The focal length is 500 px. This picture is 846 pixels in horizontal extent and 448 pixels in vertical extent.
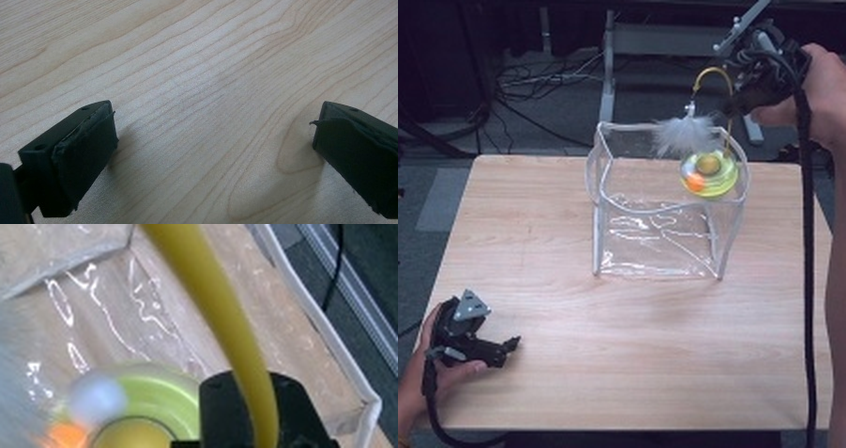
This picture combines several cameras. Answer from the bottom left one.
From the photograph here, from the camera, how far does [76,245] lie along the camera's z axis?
1.567 feet

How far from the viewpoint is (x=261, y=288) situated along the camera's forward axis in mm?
529

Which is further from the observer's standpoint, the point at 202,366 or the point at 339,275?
the point at 339,275

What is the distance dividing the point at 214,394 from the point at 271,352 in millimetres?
405

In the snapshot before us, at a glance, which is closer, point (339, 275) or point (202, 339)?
point (202, 339)

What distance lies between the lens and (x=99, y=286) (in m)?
0.472

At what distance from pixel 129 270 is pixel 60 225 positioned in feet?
0.250

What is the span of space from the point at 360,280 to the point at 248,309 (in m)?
0.995

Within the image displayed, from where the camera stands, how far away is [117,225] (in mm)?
496

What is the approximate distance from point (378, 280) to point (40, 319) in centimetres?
122.3

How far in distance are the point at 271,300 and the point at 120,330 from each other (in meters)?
0.165

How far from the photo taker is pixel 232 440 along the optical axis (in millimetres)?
86

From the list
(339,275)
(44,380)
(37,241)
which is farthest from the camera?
(339,275)

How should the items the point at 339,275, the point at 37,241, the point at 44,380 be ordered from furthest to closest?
1. the point at 339,275
2. the point at 37,241
3. the point at 44,380

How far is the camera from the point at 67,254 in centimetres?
47.2

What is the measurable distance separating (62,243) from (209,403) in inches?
15.89

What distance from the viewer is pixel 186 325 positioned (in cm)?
49.0

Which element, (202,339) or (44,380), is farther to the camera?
(202,339)

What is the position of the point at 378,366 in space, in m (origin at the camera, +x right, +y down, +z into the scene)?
(0.507, 0.088, 1.389)

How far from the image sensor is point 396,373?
1.393 meters

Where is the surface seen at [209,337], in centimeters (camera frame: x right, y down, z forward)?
(1.1, 0.2, 49.4)

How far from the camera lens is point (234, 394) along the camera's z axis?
0.112 meters

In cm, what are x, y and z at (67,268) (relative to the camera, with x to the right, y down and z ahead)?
(-12.0, -6.1, 46.3)
